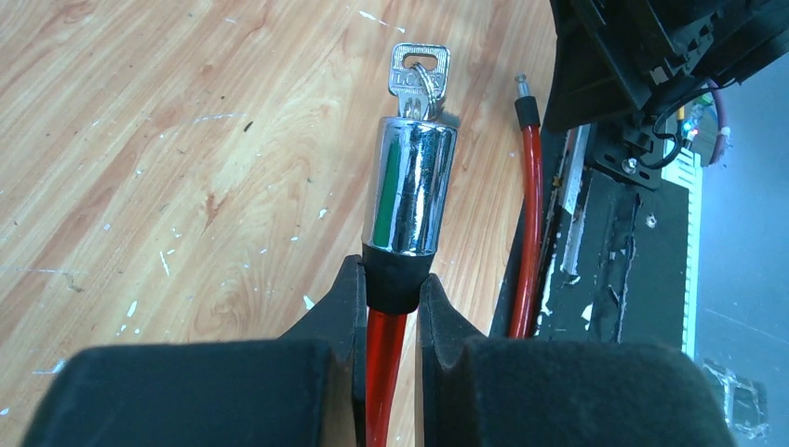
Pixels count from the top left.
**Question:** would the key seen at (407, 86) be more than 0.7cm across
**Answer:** yes

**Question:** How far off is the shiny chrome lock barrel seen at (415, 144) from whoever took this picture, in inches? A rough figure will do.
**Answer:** around 5in

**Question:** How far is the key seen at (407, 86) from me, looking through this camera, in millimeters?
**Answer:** around 123mm

